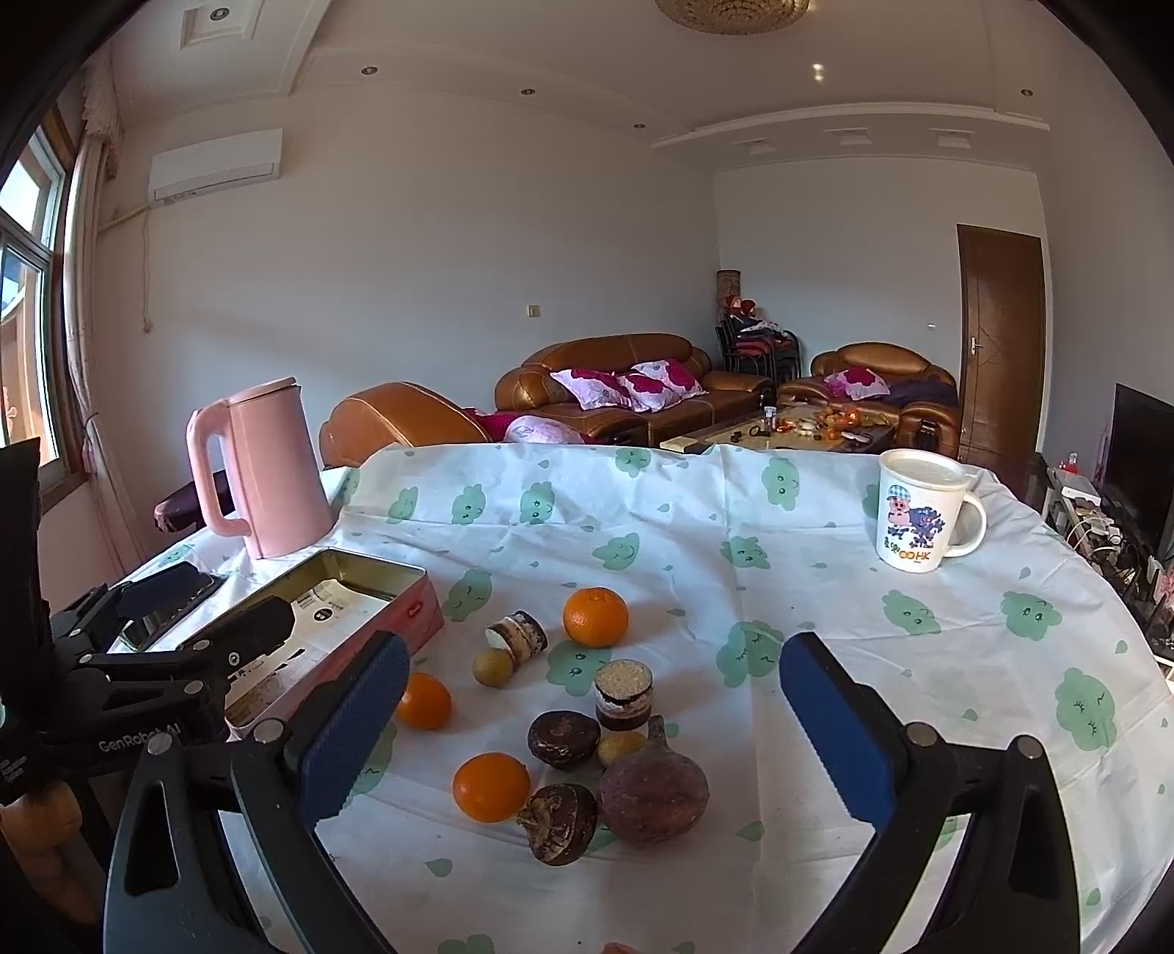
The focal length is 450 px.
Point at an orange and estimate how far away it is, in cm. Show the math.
Location: (596, 616)
Edge pixels: (562, 617), (629, 617)
Apparent size = 629 − 562 = 67 px
Real size ≈ 4.7 cm
Distance = focal length × real size / apparent size = 450 × 4.7 / 67 = 31.6 cm
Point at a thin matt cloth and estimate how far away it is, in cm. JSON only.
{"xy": [733, 558], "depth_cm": 40.6}
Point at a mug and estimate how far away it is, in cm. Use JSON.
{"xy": [917, 514], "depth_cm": 32.4}
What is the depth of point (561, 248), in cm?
296.7
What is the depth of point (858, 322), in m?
3.465
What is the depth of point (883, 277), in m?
3.121
